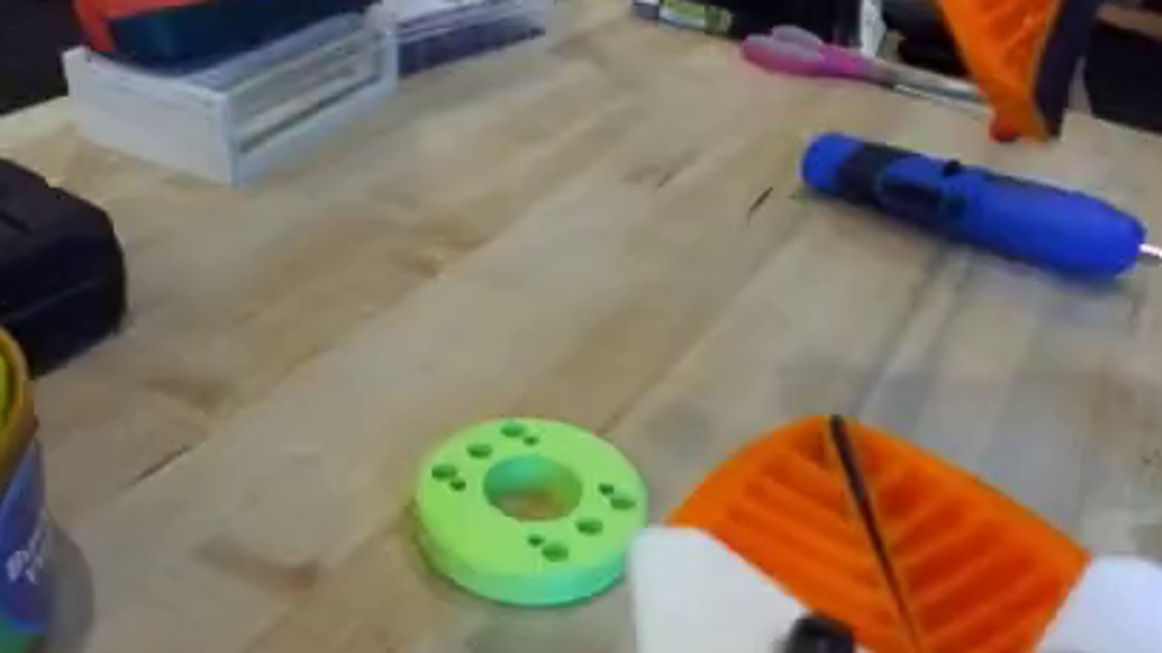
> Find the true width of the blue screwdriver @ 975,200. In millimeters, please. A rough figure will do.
44 millimetres or so.
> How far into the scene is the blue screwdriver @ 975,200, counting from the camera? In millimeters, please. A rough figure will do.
614 millimetres.
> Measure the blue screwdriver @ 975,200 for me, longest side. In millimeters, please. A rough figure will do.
It comes to about 202 millimetres.
